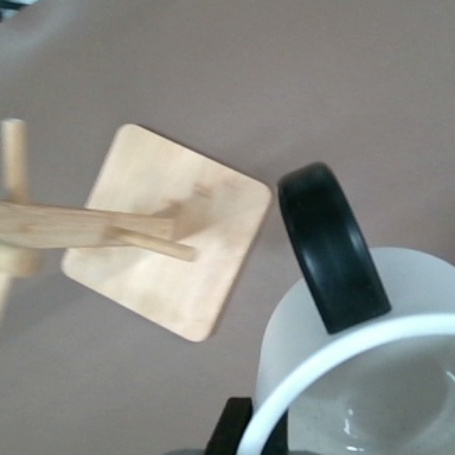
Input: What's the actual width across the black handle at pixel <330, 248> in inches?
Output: 0.6 in
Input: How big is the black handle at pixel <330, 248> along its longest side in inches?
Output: 1.5 in
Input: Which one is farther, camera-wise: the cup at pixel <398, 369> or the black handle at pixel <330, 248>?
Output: the cup
